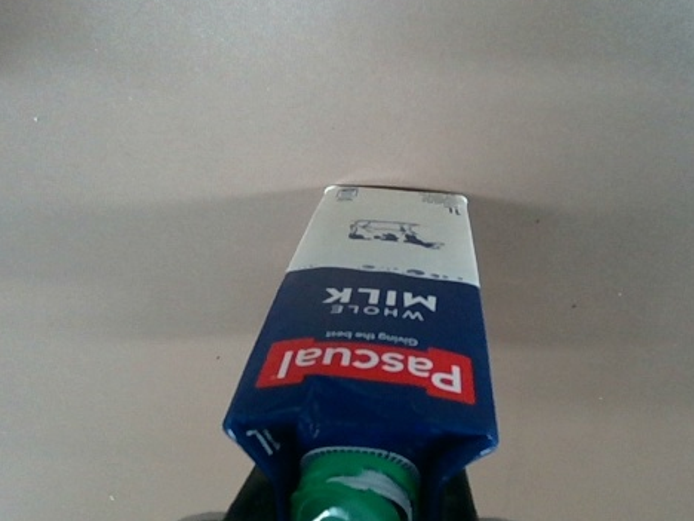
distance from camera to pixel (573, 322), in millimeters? Around 325 mm.
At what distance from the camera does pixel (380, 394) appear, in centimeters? About 14.2 cm from the camera.
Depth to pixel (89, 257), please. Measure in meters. I'd estimate 0.339 m.
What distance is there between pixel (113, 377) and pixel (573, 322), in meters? Somewhere around 0.286 m.
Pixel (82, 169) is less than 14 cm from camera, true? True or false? false
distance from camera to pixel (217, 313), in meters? Maybe 0.346 m.
